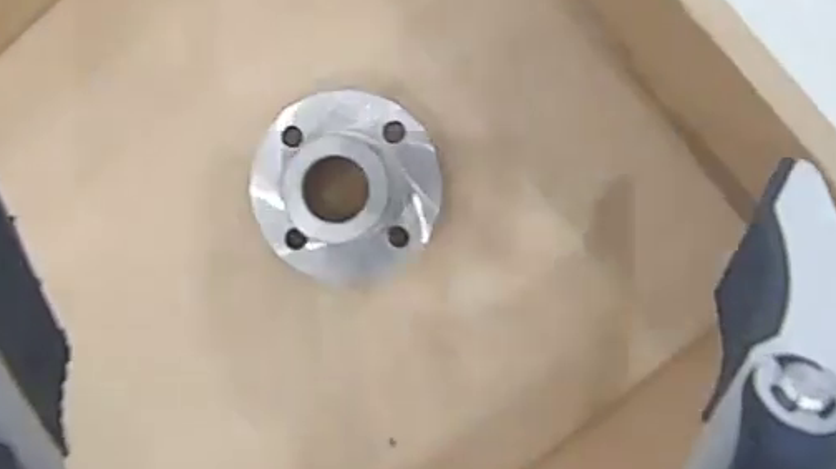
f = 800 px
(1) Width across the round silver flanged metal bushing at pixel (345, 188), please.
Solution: It's about 5.5 cm across.
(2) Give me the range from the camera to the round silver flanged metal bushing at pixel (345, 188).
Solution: I'd estimate 22.9 cm.
